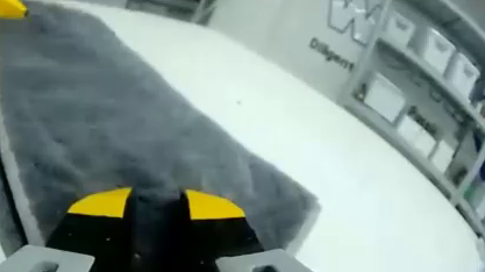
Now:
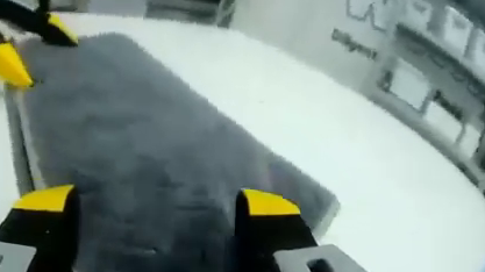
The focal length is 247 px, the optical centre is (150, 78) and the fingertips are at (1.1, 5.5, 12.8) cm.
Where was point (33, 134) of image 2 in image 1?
[3, 112]
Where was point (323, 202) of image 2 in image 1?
[307, 202]
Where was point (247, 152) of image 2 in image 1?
[223, 153]
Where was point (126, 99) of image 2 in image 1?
[97, 85]
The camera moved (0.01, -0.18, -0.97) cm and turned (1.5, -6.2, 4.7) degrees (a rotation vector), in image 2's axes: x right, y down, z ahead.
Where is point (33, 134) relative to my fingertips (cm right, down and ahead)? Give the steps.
Same point in image 1: (3, 112)
Lens distortion: too large to triangulate
Depth ≈ 14.5 cm
Right of the camera ≈ -7.6 cm
Down from the camera ≈ 3.7 cm
From the fingertips = (right, down, depth) − fingertips = (-7.6, 3.7, 14.5) − (1.1, 5.5, 12.8) = (-8.7, -1.8, 1.7) cm
Between the fingers? no
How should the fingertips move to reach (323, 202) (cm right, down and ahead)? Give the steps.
Same point in image 1: (307, 202)
Lens distortion: too large to triangulate
Depth ≈ 11.3 cm
Right of the camera ≈ 11.0 cm
Down from the camera ≈ 7.9 cm
From the fingertips = (right, down, depth) − fingertips = (11.0, 7.9, 11.3) − (1.1, 5.5, 12.8) = (9.9, 2.4, -1.5) cm
Between the fingers? no
